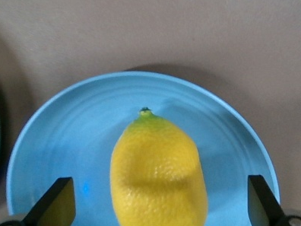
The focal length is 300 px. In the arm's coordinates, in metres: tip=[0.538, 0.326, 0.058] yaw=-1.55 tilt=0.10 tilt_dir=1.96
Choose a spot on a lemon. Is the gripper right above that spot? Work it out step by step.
Lemon: pixel (159, 183)
Going straight down, the gripper lands at: (162, 178)
Error right in the image ≈ -0.002 m
Error up in the image ≈ -0.003 m
Image right, in the arm's axes = (cos(yaw), sin(yaw)) = (cos(-1.55), sin(-1.55)) = (0.021, -1.000)
Image up, in the arm's axes = (-sin(yaw), cos(yaw)) = (1.000, 0.021)
Move = error right · image right + error up · image up = -0.002 · (0.021, -1.000) + (-0.003) · (1.000, 0.021) = (-0.003, 0.002) m
Goal = tip + move = (0.538, 0.326) + (-0.003, 0.002) = (0.535, 0.328) m
Length of the move = √((-0.003)² + 0.002²) = 0.004 m
Lined up (within 0.02 m)? 0.004 < 0.02, so yes
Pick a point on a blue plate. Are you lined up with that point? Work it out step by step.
Blue plate: pixel (58, 140)
Going straight down, the gripper lands at: (162, 178)
Error right in the image ≈ -0.084 m
Error up in the image ≈ 0.003 m
Image right, in the arm's axes = (cos(yaw), sin(yaw)) = (cos(-1.55), sin(-1.55)) = (0.021, -1.000)
Image up, in the arm's axes = (-sin(yaw), cos(yaw)) = (1.000, 0.021)
Move = error right · image right + error up · image up = -0.084 · (0.021, -1.000) + 0.003 · (1.000, 0.021) = (0.001, 0.084) m
Goal = tip + move = (0.538, 0.326) + (0.001, 0.084) = (0.539, 0.410) m
Length of the move = √(0.001² + 0.084²) = 0.084 m
Lined up (within 0.02 m)? 0.084 ≥ 0.02, so no
